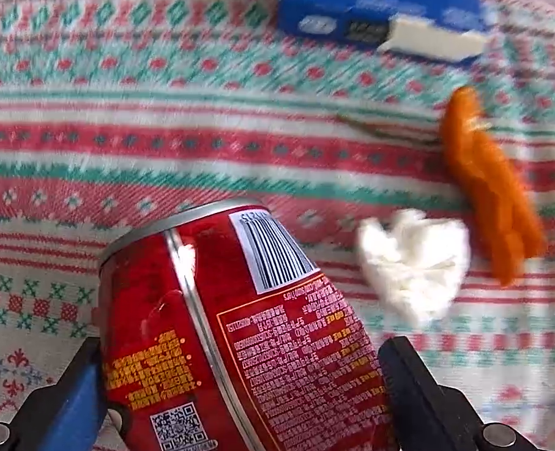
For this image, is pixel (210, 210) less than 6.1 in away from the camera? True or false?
True
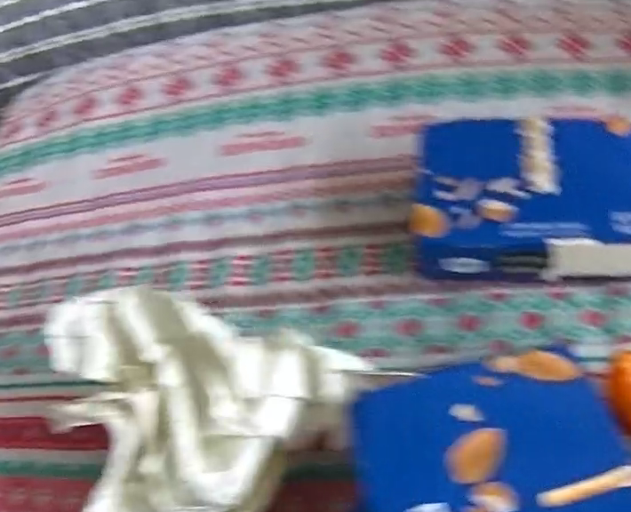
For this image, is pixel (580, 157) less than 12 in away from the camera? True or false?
True
